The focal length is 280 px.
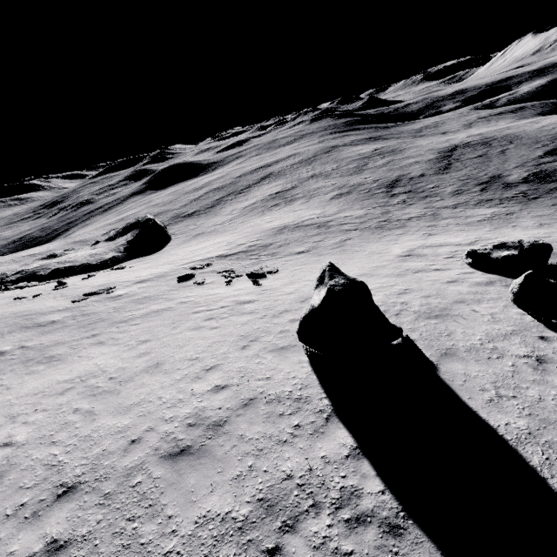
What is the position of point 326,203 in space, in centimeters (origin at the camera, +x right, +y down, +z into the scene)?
(692, -1079, 3991)

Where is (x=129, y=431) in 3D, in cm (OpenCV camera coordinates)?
(-377, 386, 704)

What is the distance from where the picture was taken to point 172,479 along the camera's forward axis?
18.9ft

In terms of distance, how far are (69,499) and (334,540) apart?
5.33m

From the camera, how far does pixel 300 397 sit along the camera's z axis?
23.8 feet

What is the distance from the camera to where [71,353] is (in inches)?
447

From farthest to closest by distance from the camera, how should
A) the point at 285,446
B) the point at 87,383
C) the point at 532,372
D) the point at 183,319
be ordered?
the point at 183,319
the point at 87,383
the point at 532,372
the point at 285,446

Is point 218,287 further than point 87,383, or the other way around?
point 218,287

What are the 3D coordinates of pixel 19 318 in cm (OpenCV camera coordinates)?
(-1544, 241, 1661)

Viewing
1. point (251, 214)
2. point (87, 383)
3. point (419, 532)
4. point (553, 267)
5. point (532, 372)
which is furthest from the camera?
point (251, 214)

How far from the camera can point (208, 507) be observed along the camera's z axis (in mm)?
5180

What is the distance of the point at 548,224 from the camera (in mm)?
21938

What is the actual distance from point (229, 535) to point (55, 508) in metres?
3.72

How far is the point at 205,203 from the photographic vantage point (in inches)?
2827

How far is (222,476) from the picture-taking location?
567 centimetres

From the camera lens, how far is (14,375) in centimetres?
1042

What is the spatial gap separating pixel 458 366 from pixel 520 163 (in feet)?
138

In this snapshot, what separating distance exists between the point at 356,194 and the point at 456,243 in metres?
22.5

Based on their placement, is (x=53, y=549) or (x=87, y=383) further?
(x=87, y=383)

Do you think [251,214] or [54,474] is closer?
[54,474]

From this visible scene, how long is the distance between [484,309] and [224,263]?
18.3m

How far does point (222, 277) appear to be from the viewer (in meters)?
19.6

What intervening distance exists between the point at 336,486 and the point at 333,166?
64192 mm
